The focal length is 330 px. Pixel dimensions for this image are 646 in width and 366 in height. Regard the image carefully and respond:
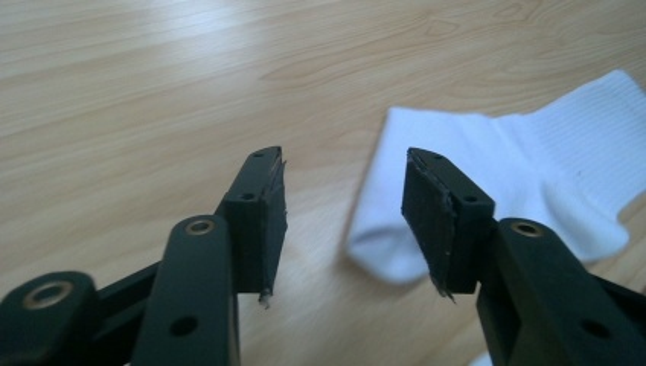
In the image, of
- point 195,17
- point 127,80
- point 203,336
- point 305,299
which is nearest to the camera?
point 203,336

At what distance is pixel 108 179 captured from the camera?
14.6 centimetres

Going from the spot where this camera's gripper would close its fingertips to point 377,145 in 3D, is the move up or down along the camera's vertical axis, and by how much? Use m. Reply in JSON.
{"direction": "up", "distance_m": 0.022}

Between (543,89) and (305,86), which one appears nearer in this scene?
(305,86)

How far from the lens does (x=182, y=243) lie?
7.1cm

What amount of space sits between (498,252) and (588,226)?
0.141 m

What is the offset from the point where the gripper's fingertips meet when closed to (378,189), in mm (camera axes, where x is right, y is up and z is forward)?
(16, -1, 43)

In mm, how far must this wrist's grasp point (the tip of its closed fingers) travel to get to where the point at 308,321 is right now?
58

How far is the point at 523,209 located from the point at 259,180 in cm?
13.9

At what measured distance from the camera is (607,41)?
10.28 inches

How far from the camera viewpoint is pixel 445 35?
0.762 ft

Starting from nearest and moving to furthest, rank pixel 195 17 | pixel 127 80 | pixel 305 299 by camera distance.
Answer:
pixel 305 299 → pixel 127 80 → pixel 195 17

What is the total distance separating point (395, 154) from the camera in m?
0.168

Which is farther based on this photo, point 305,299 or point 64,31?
point 64,31

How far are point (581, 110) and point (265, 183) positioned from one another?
231 mm

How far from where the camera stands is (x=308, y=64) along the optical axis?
0.651ft

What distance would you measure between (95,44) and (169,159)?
3.46 inches

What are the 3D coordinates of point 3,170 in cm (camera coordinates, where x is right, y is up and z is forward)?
(-13.7, 0.6, 14.1)

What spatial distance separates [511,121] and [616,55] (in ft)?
0.455

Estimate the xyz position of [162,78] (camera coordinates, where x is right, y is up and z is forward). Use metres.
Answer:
(-0.086, 0.056, 0.177)

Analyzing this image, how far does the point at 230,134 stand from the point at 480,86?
0.160 meters

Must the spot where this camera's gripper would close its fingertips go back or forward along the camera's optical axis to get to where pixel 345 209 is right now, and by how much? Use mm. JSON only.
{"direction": "forward", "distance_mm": 45}

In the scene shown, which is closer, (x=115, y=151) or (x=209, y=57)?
(x=115, y=151)

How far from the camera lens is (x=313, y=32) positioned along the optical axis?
21.3cm

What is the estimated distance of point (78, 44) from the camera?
17.9 centimetres

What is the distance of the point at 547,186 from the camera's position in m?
0.174

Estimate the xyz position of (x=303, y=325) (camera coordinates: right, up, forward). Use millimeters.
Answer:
(-8, -56, 130)
